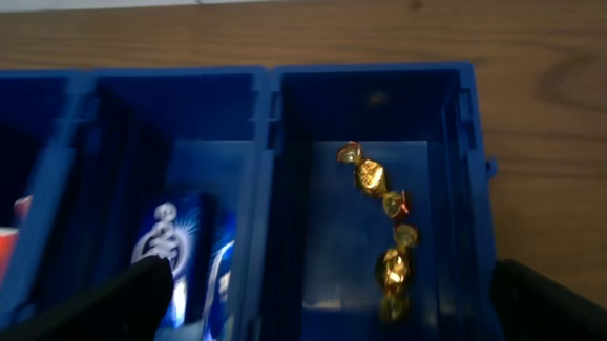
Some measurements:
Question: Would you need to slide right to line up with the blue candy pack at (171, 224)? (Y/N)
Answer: N

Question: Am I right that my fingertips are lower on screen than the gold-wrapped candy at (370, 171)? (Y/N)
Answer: Y.

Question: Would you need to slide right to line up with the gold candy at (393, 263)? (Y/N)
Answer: Y

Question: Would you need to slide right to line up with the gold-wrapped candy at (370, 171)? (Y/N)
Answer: Y

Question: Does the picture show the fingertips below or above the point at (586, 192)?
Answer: In the picture, the fingertips are below the point at (586, 192).

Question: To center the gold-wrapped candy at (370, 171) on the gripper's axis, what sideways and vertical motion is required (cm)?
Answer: Move 2.1 centimetres right and 4.1 centimetres down.

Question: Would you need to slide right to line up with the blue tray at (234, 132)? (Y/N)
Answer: N

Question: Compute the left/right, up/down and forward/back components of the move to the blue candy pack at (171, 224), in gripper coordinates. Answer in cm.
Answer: Move 10.0 centimetres left, 6.1 centimetres down and 8.8 centimetres forward.

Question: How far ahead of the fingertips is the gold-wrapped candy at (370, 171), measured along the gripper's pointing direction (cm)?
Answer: 11.8 centimetres more.

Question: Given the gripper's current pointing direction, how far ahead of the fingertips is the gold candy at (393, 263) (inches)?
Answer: About 2.9 inches along the axis.

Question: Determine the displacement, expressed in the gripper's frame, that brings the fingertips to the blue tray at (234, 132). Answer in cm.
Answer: Measured from the fingertips in the end effector's frame, the blue tray at (234, 132) lies 7.1 centimetres left, 2.4 centimetres down and 14.0 centimetres forward.

